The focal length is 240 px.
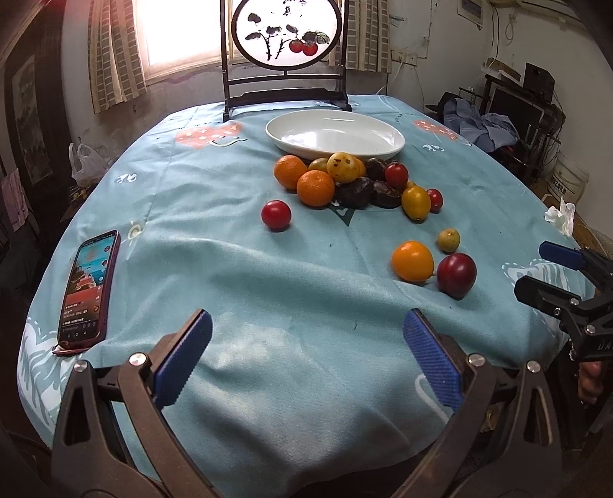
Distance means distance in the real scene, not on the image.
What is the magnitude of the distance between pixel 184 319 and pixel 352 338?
0.436 feet

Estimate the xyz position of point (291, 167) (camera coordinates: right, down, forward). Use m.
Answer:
(-0.019, -0.093, 0.278)

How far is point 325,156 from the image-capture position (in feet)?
1.036

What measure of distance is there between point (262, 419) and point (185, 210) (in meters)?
0.254

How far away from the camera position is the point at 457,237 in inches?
8.44

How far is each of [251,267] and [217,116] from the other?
1.939ft

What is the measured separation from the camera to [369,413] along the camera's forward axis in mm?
108

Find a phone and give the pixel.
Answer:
[88,287]

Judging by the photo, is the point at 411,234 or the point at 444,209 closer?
the point at 411,234

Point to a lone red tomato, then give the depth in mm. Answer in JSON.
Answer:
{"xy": [276, 215], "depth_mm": 237}

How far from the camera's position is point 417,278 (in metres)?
0.188

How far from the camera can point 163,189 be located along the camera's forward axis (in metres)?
0.304

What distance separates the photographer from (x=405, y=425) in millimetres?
102

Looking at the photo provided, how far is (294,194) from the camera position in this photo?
29.4 centimetres

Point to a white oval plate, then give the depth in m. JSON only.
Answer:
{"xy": [335, 132], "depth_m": 0.448}

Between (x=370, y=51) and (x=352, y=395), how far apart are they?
1.330m

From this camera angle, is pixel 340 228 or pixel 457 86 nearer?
pixel 340 228

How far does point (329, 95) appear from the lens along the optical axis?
0.614 m

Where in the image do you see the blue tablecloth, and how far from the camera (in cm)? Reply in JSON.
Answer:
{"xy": [268, 307], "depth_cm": 17.9}

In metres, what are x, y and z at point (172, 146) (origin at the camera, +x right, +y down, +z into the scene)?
(-0.283, -0.204, 0.407)
